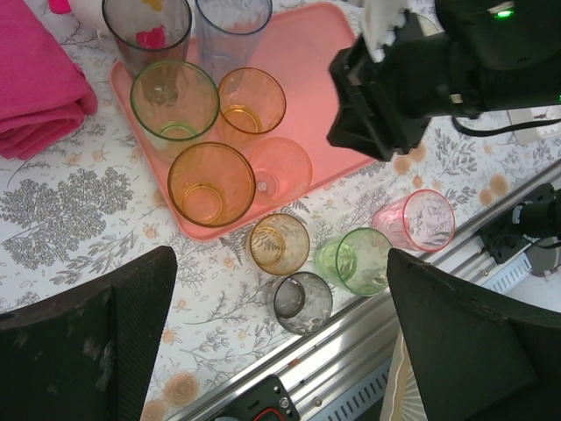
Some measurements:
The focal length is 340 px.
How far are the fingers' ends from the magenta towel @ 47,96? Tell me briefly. 35.4 cm from the fingertips.
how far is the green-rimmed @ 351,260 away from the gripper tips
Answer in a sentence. The green-rimmed @ 351,260 is 37.0 cm away.
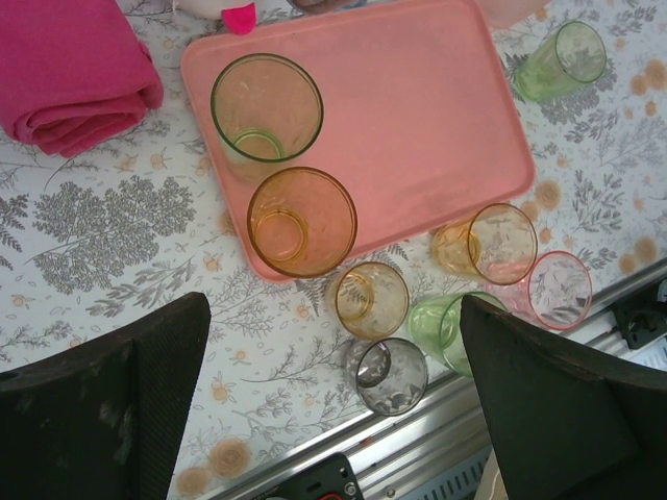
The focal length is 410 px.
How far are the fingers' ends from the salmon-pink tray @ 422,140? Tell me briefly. 38.8 cm from the fingertips.
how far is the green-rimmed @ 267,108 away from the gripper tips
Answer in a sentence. The green-rimmed @ 267,108 is 28.9 cm away.
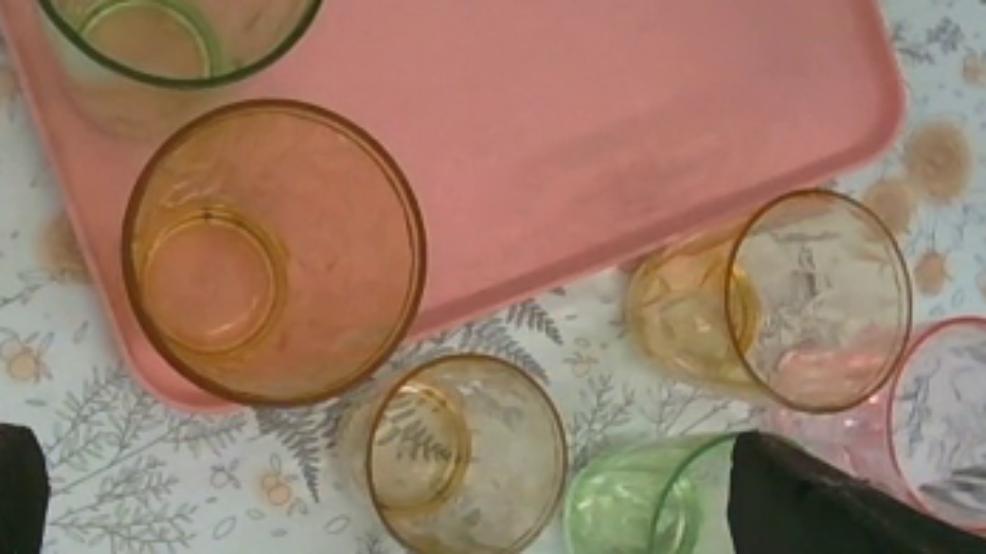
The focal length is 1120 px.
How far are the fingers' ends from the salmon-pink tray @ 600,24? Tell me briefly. 38.1 cm from the fingertips.
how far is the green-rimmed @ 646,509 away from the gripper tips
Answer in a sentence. The green-rimmed @ 646,509 is 26.0 cm away.
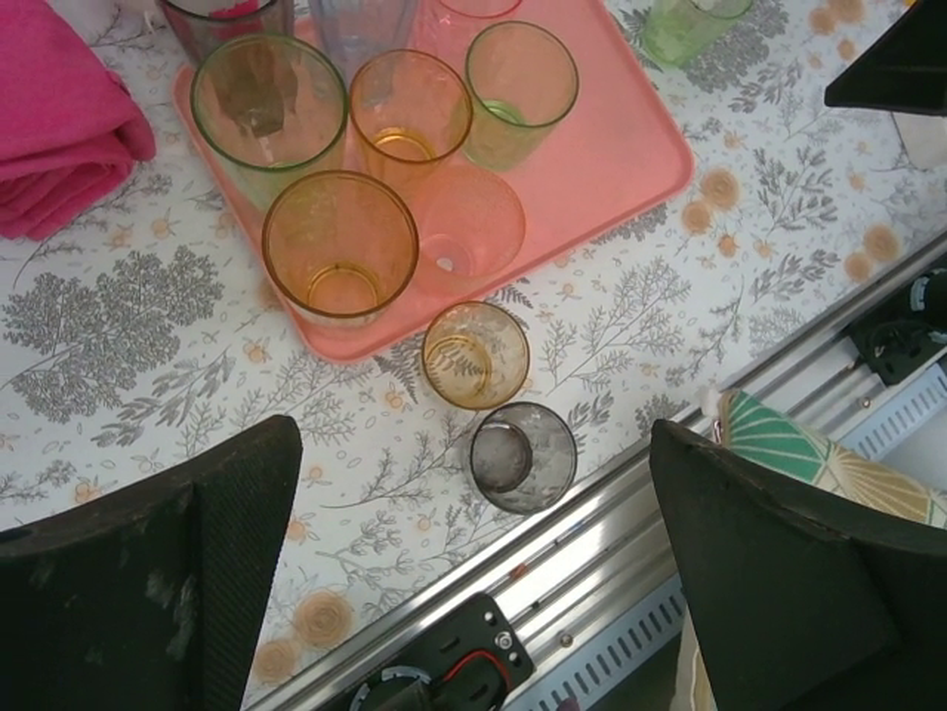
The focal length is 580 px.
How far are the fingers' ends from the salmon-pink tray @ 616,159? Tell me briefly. 43.5 cm from the fingertips.
